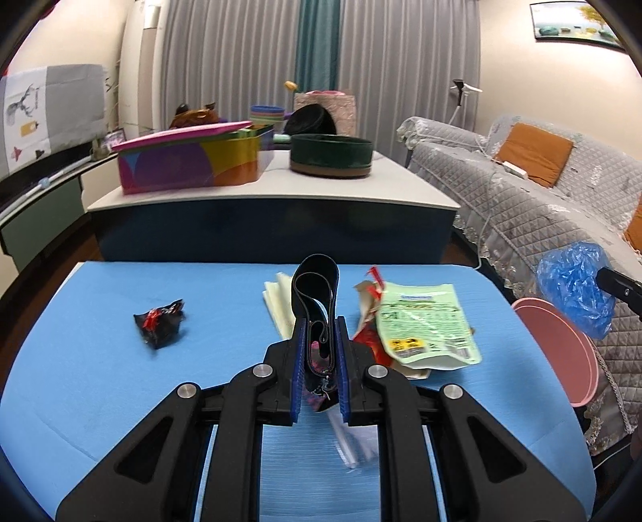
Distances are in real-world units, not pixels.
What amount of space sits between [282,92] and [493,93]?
1.839 m

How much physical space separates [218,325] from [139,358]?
0.097 metres

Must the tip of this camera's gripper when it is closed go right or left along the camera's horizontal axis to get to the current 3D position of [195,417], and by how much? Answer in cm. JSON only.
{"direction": "left", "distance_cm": 3.6}

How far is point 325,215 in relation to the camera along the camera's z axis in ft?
0.992

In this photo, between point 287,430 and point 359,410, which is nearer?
point 359,410

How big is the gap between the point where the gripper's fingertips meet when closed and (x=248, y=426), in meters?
0.082

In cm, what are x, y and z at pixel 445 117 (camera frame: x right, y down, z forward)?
(115.3, -133.1, 179.2)

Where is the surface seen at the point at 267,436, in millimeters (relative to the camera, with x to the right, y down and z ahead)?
(-41, 132, 150)

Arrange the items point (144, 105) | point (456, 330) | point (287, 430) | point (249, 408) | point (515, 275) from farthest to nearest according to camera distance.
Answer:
point (144, 105) > point (515, 275) > point (456, 330) > point (287, 430) > point (249, 408)

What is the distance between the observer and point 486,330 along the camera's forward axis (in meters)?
0.246

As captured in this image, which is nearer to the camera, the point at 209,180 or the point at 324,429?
the point at 324,429

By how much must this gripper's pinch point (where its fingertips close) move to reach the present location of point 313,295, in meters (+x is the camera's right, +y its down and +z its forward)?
(-0.004, -0.017, 0.000)

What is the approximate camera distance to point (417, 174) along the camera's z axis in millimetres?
1422

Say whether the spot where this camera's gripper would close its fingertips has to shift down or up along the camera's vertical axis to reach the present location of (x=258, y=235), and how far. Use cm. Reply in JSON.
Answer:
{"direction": "up", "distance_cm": 6.9}

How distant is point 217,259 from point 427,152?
138.4cm

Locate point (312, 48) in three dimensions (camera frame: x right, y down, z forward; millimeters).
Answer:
(-68, -1670, 1402)

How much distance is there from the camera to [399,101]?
67.84 inches

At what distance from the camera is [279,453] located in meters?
0.139

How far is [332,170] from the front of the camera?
34.7 centimetres

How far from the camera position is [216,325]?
238mm

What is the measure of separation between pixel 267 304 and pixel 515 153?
5.307ft

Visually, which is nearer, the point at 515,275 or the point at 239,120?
the point at 515,275

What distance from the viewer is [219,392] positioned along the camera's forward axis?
7.0 centimetres

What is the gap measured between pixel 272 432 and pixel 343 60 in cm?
222.8

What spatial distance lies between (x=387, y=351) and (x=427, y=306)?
8.4 cm

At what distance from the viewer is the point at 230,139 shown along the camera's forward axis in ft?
0.894

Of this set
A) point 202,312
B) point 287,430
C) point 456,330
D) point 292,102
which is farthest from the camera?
point 292,102
